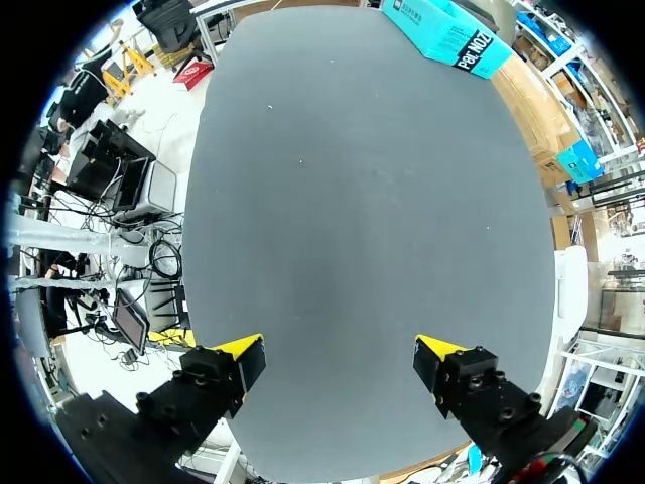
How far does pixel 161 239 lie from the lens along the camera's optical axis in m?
0.764

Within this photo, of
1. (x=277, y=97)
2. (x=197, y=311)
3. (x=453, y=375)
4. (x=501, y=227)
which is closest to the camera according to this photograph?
(x=453, y=375)

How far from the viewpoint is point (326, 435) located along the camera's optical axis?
0.729 feet

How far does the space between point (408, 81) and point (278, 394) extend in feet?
1.775

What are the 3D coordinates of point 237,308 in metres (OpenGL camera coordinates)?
(-0.116, -0.060, -0.225)

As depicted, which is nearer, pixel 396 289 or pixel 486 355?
pixel 486 355

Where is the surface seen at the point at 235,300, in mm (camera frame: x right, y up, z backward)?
(-118, -51, -225)

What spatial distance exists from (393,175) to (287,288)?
0.191m

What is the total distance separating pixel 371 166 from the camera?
9.84 inches

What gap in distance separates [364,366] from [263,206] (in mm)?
228

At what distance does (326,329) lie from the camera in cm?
23.3

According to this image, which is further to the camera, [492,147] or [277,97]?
[492,147]

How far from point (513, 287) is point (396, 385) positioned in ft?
0.833

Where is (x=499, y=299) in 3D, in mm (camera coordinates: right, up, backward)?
(261, -68, -260)

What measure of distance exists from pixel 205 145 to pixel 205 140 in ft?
0.033

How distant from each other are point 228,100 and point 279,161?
0.168m

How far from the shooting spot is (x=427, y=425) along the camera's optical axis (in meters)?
0.237

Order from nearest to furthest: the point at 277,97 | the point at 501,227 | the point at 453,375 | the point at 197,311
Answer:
1. the point at 453,375
2. the point at 197,311
3. the point at 277,97
4. the point at 501,227

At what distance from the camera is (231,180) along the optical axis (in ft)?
0.761

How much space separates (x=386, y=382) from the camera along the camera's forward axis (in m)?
0.235

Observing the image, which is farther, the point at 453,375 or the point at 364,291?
the point at 364,291

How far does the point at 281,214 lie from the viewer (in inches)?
9.29

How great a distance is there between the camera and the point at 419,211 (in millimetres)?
253
